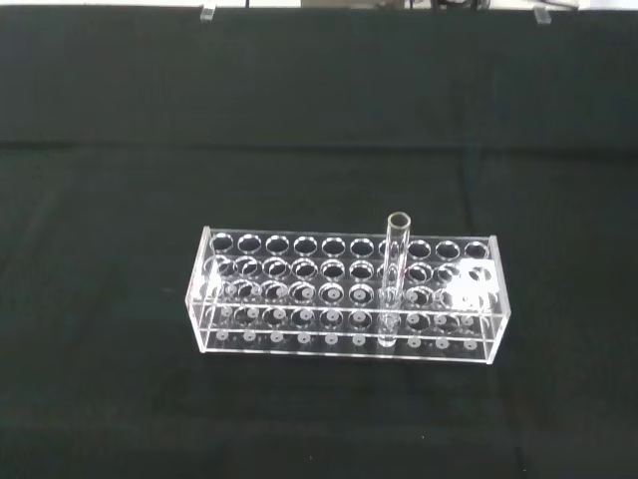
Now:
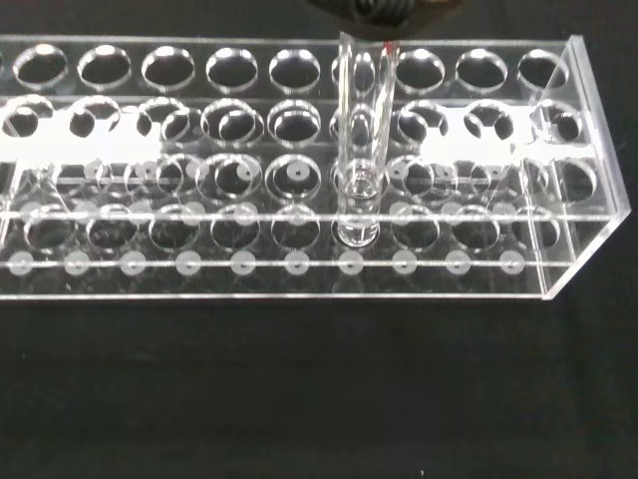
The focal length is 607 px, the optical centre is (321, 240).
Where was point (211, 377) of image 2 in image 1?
[316, 393]
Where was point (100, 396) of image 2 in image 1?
[263, 399]
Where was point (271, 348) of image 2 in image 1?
[346, 381]
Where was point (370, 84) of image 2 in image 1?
[396, 254]
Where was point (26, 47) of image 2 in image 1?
[242, 235]
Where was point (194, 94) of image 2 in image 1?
[316, 257]
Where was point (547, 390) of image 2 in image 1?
[485, 407]
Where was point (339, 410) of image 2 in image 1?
[380, 411]
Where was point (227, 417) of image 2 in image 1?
[325, 412]
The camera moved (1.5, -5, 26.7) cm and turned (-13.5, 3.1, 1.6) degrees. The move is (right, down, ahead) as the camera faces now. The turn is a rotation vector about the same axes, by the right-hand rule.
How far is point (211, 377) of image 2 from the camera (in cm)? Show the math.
Same point in image 1: (316, 393)
Lens distortion: small
Corrected for the turn = (316, 393) rotated by (13.5, -3.1, -1.6) degrees = (286, 248)
Parallax in y = 248 - 377 = -129 px
Pixels from centre = 248 - 240 = 8 px
Depth = (focal length * move down - pixels from centre * move ahead) / parallax = (607 * (-5) - 8 * 26.7) / (-129) = (-3035 - 213.6) / (-129) = -3248.6 / (-129) = 25.2 cm
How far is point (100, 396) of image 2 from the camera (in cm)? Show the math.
Same point in image 1: (263, 399)
Lens distortion: small
Corrected for the turn = (263, 399) rotated by (13.5, -3.1, -1.6) degrees = (234, 255)
Parallax in y = 255 - 396 = -141 px
Pixels from centre = 255 - 240 = 15 px
Depth = (focal length * move down - pixels from centre * move ahead) / parallax = (607 * (-5) - 15 * 26.7) / (-141) = (-3035 - 400.5) / (-141) = -3435.5 / (-141) = 24.4 cm
